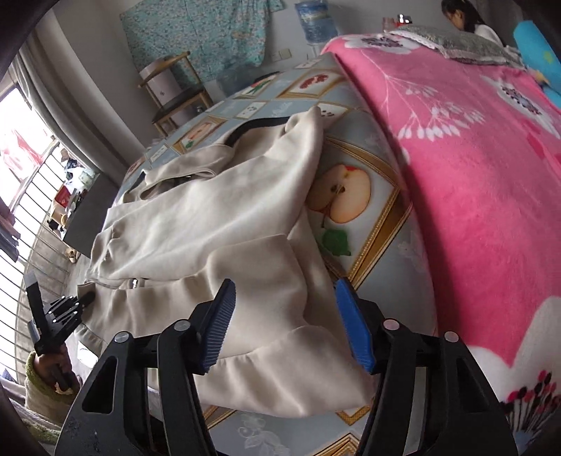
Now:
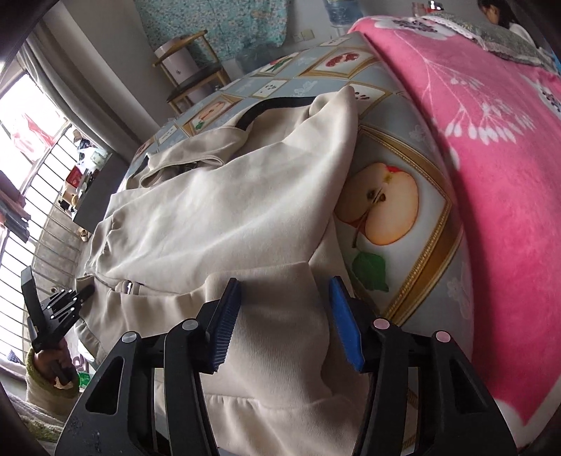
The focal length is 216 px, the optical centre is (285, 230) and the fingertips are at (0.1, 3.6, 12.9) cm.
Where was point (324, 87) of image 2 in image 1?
[297, 107]
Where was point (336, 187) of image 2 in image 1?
[306, 185]
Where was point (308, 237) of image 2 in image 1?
[286, 221]
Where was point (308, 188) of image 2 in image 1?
[284, 188]
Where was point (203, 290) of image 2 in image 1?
[205, 271]
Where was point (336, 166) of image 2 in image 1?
[305, 170]
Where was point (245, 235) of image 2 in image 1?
[238, 225]
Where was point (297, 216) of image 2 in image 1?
[277, 208]
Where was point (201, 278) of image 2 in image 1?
[204, 262]
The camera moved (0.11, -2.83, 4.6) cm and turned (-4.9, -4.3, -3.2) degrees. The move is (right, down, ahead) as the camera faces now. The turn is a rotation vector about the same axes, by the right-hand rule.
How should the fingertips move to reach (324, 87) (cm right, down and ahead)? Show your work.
Same point in image 1: (297, 107)
Lens distortion: too large to triangulate
Estimated depth: about 25.0 cm
Right of the camera: about 5.3 cm
Down from the camera: about -19.9 cm
Offset = (right, down, depth) - fingertips = (5.3, -19.9, 25.0) - (0.1, 3.6, 12.9) = (5.2, -23.5, 12.1) cm
Between the fingers? no
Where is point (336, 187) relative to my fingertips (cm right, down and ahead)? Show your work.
Same point in image 1: (306, 185)
Lens distortion: small
Corrected for the turn = (306, 185) rotated by (4.9, 4.3, 3.2) degrees = (326, 166)
Shift in y = 166 - 187 = -21 px
Pixels from centre = 166 - 230 = -64 px
Depth = (focal length * move down - pixels from centre * move ahead) / shift = (216 * (-2.83) - (-64) * 4.6) / (-21) = (-611.28 - (-294.4)) / (-21) = -316.88 / (-21) = 15.1 cm
Right of the camera = (x - centre x) * depth / focal length = (336 - 285) * 15.1 / 216 = 3.6 cm
Down from the camera = (y - centre y) * depth / focal length = (187 - 230) * 15.1 / 216 = -3.0 cm
Offset = (right, down, depth) - fingertips = (3.6, -3.0, 15.1) - (0.1, 3.6, 12.9) = (3.5, -6.6, 2.2) cm
Between the fingers? no
